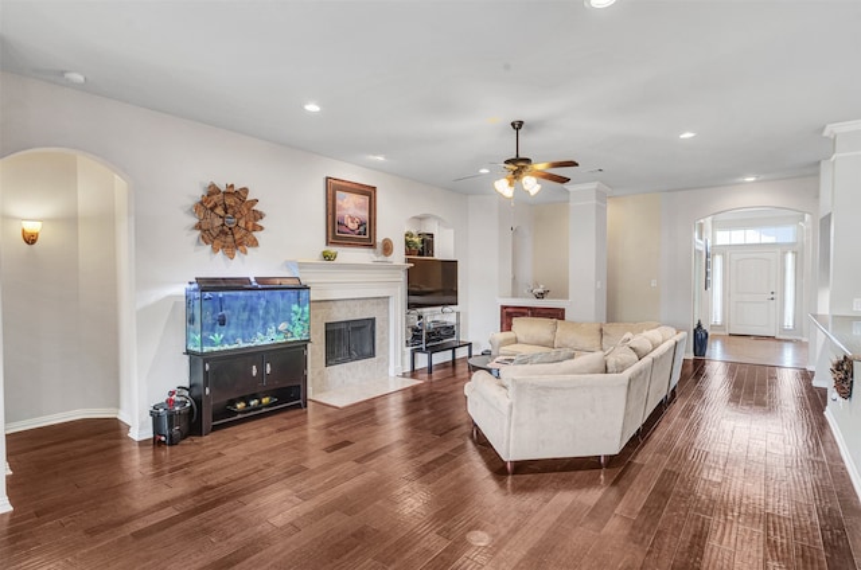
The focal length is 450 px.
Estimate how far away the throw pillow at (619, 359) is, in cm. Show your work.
Edge pixels: (604, 359), (639, 359)
Physical span ≈ 27.3 cm
Apparent span = 639 − 604 = 35 px
Depth = focal length × physical span / apparent span = 450 × 27.3 / 35 = 351.0 cm
